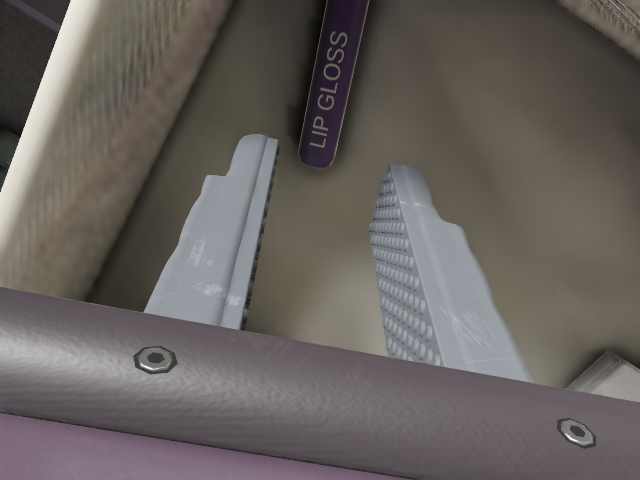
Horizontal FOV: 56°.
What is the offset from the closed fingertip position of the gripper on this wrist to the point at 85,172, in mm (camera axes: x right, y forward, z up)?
(-75, 3, 5)

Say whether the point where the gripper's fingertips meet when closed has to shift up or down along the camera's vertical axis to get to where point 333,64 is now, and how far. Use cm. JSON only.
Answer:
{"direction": "up", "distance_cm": 5.3}

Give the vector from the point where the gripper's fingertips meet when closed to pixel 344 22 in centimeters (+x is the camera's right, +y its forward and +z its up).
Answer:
(0.8, 4.7, 6.7)

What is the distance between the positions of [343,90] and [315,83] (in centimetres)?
1.2

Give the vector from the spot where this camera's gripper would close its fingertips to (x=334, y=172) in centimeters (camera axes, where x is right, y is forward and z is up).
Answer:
(0.5, 9.1, 1.5)

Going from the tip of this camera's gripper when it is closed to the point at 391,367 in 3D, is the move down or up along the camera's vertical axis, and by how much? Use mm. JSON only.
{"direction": "down", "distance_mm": 32}

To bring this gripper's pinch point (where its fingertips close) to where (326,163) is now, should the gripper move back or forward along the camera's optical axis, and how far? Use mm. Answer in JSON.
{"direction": "forward", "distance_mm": 74}

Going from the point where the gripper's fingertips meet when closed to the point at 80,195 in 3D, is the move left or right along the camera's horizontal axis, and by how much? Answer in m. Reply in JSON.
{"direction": "left", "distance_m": 0.080}

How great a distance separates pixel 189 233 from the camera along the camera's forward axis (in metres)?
0.12

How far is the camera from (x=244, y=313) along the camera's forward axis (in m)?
0.10

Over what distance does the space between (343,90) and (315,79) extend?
0.01 metres

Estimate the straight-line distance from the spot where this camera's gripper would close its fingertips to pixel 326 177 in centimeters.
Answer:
9.3

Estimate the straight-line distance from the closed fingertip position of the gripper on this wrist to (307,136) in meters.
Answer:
0.07

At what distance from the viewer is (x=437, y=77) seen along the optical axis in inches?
9.92

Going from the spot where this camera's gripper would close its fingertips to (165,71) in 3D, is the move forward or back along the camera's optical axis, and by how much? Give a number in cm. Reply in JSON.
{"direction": "forward", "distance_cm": 2.5}

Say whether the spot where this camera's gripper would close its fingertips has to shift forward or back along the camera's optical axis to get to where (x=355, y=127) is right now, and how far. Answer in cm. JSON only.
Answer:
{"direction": "forward", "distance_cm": 8.1}

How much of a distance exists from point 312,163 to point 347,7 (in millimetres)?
64

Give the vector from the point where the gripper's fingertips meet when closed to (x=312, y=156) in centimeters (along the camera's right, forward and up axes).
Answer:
(-0.5, 7.2, 1.9)

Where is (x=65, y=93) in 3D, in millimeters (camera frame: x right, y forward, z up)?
(-59, 141, 34)

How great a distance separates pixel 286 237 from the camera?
294mm
